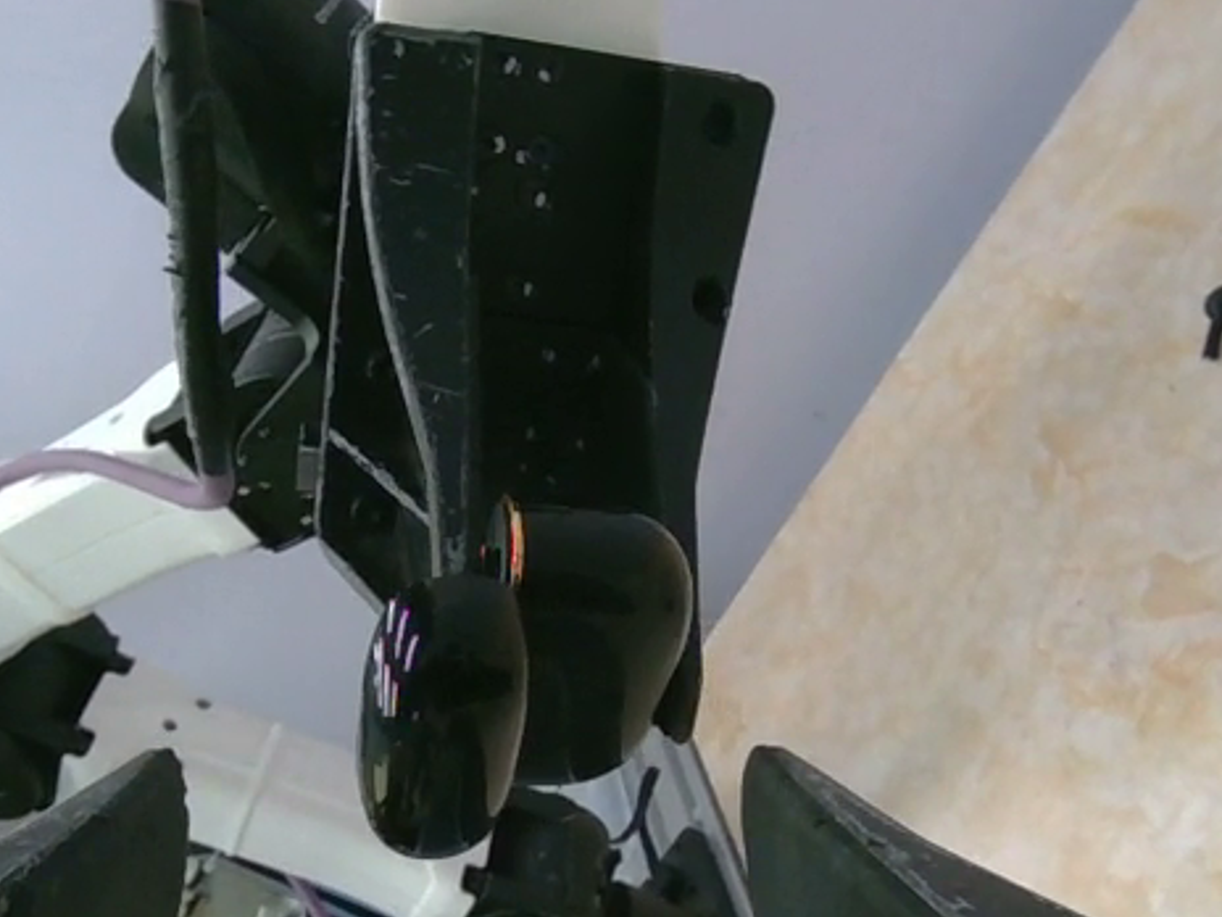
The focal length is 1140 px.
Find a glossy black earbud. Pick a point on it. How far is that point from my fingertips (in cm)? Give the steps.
Where the fingertips would meet: pixel (465, 771), depth ~ 14.9 cm
Glossy black earbud: pixel (443, 670), depth ~ 15.2 cm
Ahead = object depth - fingertip depth = 15.2 - 14.9 = 0.3 cm
Right of the fingertips ~ -0.3 cm
Down from the fingertips ~ -1.3 cm
Straight-line distance = sqrt(ahead**2 + right**2 + down**2) = sqrt(0.3**2 + (-0.3)**2 + (-1.3)**2) = 1.4 cm
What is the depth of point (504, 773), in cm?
16.1
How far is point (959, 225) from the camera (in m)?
0.738
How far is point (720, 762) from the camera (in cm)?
69.7
